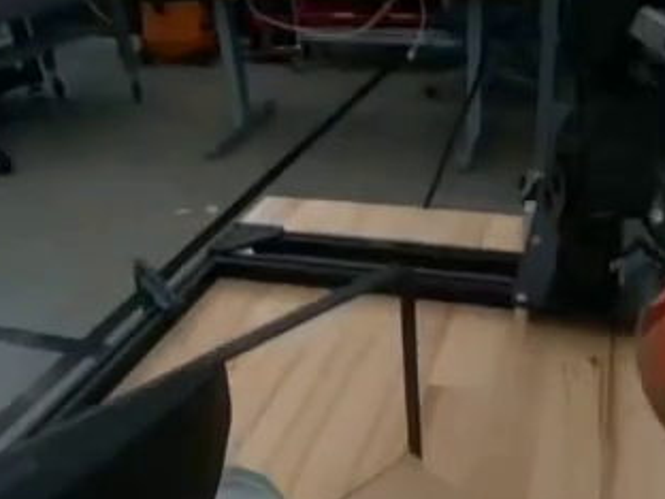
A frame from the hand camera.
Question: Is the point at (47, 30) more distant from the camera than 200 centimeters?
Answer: yep

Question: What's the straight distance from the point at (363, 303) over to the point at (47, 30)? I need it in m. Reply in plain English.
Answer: The distance from the point at (363, 303) to the point at (47, 30) is 3.811 meters.

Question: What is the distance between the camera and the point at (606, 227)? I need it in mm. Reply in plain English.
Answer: In camera coordinates, the point at (606, 227) has a depth of 558 millimeters.

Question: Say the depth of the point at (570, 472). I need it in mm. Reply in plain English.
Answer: In this image, the depth of the point at (570, 472) is roughly 436 millimeters.

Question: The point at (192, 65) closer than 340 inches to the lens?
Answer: yep

